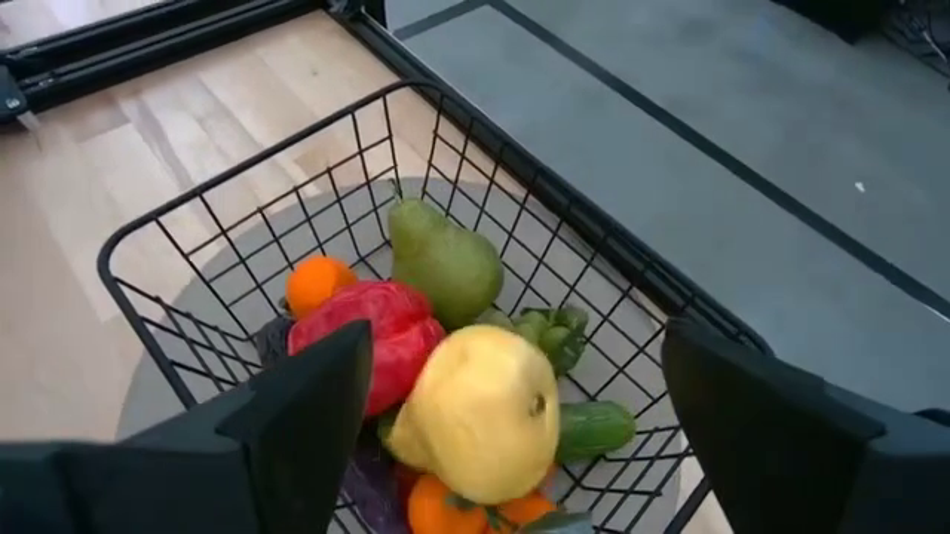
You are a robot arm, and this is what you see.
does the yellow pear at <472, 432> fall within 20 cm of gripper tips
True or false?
True
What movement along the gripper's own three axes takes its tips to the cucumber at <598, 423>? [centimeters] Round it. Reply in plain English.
Looks like 6 cm right, 13 cm down and 14 cm forward.
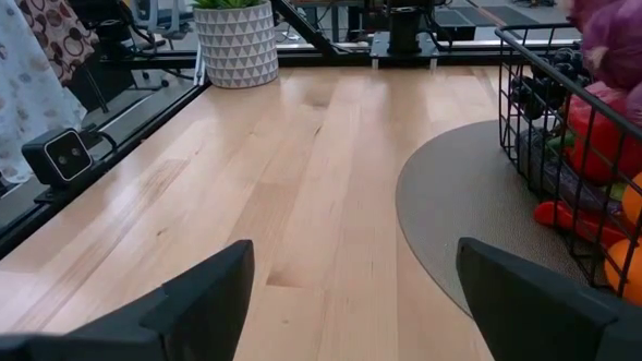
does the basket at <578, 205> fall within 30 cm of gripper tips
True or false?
True
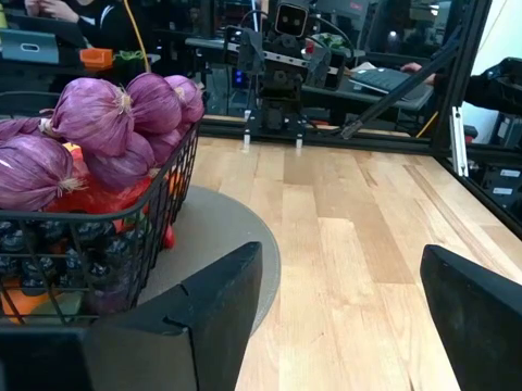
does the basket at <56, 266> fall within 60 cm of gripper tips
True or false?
True
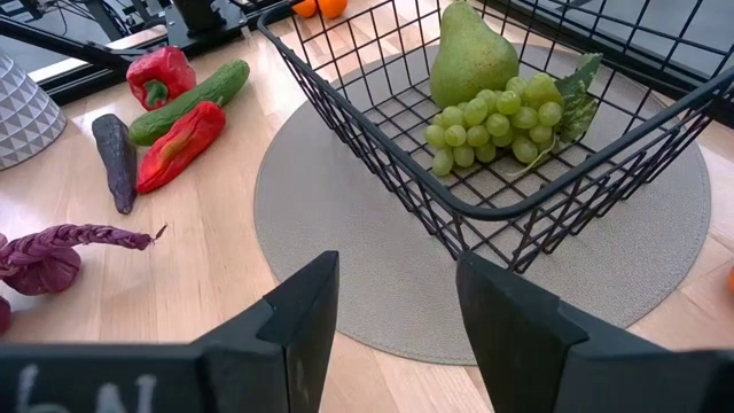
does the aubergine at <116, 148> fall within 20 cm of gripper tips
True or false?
False
